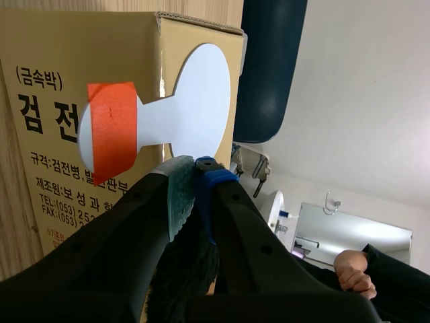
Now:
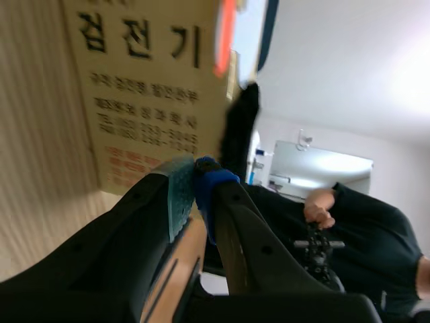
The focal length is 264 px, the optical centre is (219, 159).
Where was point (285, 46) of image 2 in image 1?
[309, 109]
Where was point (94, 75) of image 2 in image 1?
[34, 154]
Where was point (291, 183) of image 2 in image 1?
[321, 248]
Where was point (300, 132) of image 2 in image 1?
[327, 195]
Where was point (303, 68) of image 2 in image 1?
[327, 131]
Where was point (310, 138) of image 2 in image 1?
[339, 202]
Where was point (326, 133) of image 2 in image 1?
[356, 197]
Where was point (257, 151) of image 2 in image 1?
[281, 213]
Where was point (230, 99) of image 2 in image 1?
hidden
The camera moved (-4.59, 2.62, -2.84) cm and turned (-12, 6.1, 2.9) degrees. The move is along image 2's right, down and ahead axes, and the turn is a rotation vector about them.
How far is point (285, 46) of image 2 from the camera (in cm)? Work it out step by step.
In image 1: (309, 109)
Lens distortion: small
Without the rotation = (309, 109) rotated by (12, -6.1, -2.9) degrees = (279, 47)
Disparity in x = 279 - 285 = -6 px, too small to triangulate
Depth by eye ~ 159.3 cm
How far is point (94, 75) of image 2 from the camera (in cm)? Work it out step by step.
In image 1: (34, 154)
Lens distortion: small
Without the rotation = (34, 154) rotated by (12, -6.1, -2.9) degrees = (-18, 106)
Disparity in x = -18 - 94 = -112 px
Pixels from centre = -18 - 219 = -237 px
Depth = (focal length * move right - pixels from centre * move ahead) / disparity = (264 * (-4.59) - (-237) * (-2.84)) / (-112) = (-1211.76 - 673.08) / (-112) = -1884.84 / (-112) = 16.8 cm
